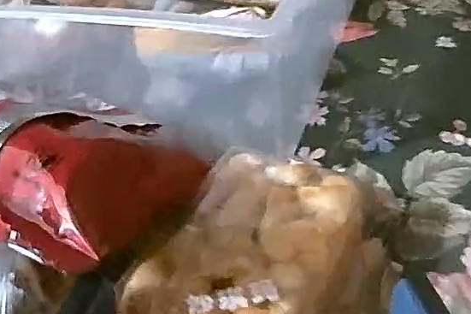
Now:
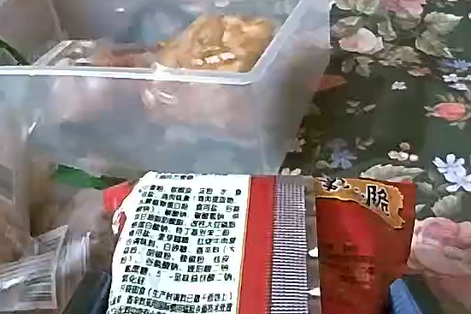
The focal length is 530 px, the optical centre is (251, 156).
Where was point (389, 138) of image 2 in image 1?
[437, 112]
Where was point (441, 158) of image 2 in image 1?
out of view
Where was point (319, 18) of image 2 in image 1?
out of view
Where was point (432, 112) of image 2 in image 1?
out of view
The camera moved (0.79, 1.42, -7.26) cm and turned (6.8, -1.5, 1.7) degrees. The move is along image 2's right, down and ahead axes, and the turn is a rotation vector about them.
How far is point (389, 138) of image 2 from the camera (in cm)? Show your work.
In image 1: (437, 112)
Lens distortion: too large to triangulate
Estimated depth: about 28.3 cm
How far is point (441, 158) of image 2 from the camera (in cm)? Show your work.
In image 1: out of view, so can't triangulate
Estimated depth: about 26.4 cm
